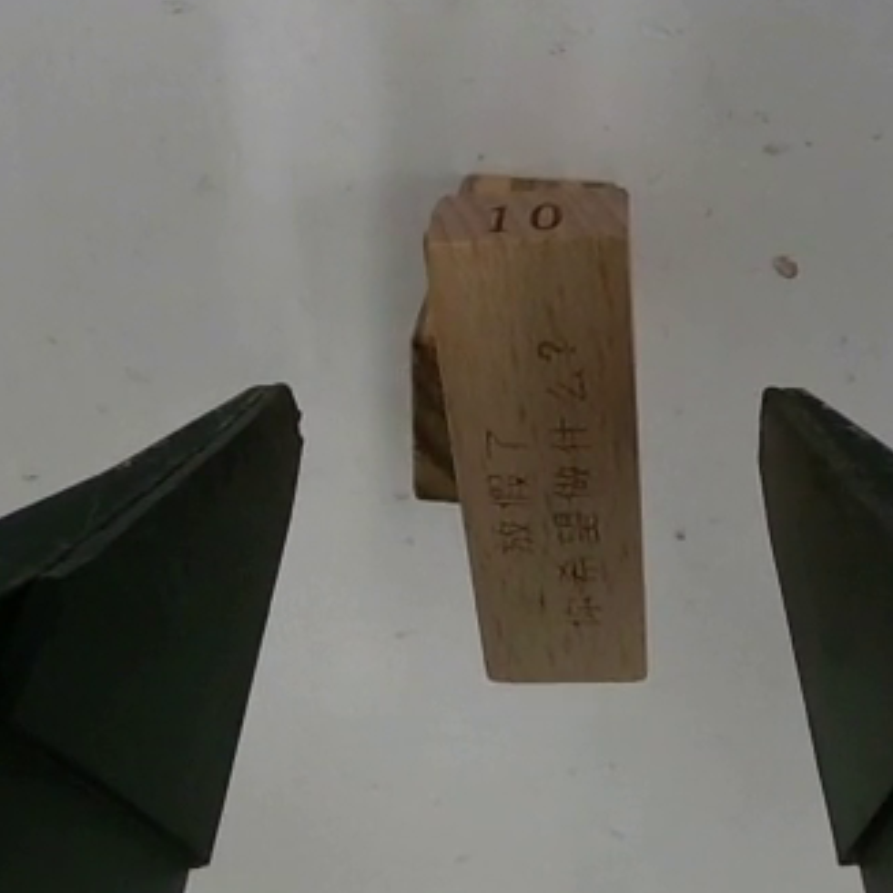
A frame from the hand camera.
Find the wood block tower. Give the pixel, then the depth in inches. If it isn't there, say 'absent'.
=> (539, 525), 5.7 inches
